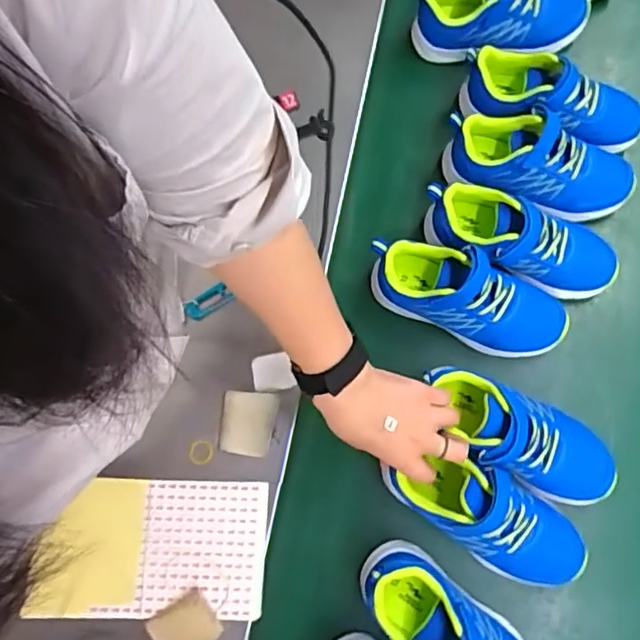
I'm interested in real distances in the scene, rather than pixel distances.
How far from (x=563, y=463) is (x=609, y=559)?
223 mm

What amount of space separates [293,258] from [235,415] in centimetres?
23.3

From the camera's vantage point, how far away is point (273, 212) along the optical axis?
0.324 meters

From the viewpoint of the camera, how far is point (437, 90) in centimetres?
65.5

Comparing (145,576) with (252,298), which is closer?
(252,298)

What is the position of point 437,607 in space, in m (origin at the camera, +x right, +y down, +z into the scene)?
(0.105, 0.254, 0.495)

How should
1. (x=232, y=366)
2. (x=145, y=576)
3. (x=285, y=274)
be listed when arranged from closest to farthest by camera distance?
(x=285, y=274) → (x=145, y=576) → (x=232, y=366)

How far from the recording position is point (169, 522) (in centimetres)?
55.7

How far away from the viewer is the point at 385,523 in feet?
1.858

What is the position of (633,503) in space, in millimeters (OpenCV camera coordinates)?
(380, 221, 649)

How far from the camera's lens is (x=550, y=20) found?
633 mm

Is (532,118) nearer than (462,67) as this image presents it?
Yes

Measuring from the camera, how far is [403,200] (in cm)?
65.3

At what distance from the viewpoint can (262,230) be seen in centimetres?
32.6

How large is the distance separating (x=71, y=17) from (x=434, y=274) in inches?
17.74

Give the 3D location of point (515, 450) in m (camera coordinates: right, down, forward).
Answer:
(0.176, 0.117, 0.493)

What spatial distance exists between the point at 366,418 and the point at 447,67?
1.461 ft

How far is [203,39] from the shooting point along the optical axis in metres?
0.257

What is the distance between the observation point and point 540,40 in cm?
63.8

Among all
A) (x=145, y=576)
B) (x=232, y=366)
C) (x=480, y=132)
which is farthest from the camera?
(x=232, y=366)

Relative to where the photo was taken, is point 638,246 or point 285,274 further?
point 638,246

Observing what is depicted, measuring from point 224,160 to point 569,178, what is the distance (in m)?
0.411

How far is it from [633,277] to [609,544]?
0.321 meters
